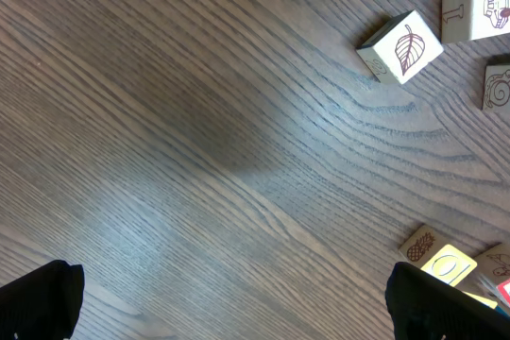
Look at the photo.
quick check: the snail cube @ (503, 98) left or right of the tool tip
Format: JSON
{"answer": "right"}
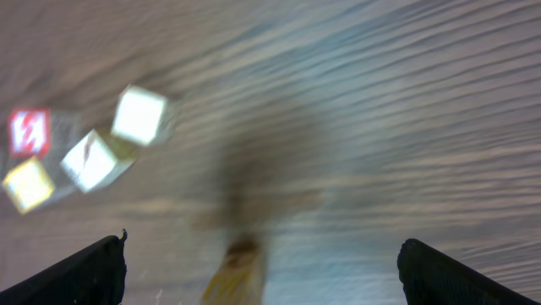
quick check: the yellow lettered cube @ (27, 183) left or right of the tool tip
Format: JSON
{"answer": "left"}
